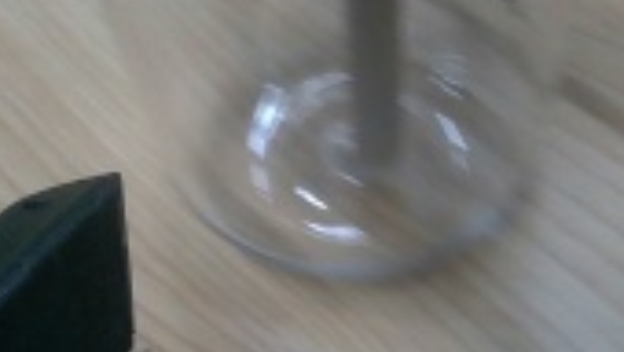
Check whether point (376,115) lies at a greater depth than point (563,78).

no

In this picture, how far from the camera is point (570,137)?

about 16 centimeters

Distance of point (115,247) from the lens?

about 9 centimeters

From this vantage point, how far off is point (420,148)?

about 16 centimeters

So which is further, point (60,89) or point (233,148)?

point (60,89)

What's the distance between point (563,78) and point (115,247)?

about 12 centimeters

